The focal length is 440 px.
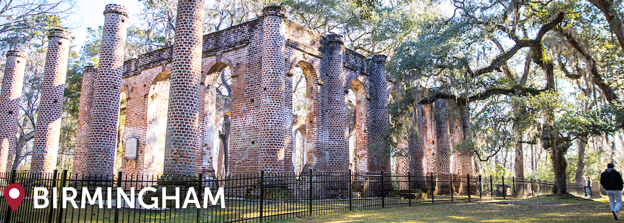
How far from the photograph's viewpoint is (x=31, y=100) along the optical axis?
28243 mm

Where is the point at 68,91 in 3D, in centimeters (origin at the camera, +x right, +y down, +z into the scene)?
(-1357, -109, 2477)

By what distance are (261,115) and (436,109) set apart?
42.0 feet

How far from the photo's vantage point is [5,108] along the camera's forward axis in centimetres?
1805

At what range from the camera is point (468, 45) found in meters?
15.8

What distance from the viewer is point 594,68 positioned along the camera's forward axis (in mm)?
15710

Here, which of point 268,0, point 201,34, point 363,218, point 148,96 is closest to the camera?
point 363,218

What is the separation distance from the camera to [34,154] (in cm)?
1527

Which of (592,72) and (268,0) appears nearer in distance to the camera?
(592,72)

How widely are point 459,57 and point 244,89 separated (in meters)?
7.81

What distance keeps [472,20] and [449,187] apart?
34.1 feet

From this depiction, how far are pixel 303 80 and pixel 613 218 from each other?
77.5ft

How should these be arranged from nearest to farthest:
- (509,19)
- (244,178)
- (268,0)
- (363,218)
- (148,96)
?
(244,178) → (363,218) → (509,19) → (148,96) → (268,0)

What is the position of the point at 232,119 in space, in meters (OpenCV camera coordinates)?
(-2.91, 0.30, 16.13)

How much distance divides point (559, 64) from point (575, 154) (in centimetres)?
2523

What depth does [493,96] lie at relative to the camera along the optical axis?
18936 mm

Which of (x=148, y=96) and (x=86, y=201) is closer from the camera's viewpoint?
(x=86, y=201)

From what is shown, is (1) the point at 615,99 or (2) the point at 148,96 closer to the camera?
(1) the point at 615,99

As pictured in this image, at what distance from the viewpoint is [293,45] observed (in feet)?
53.4

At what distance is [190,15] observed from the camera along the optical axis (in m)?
12.1

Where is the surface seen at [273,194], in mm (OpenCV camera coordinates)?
(-1212, 2652, 14028)

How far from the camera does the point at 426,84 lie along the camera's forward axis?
2132 cm

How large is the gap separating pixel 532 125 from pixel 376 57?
763cm
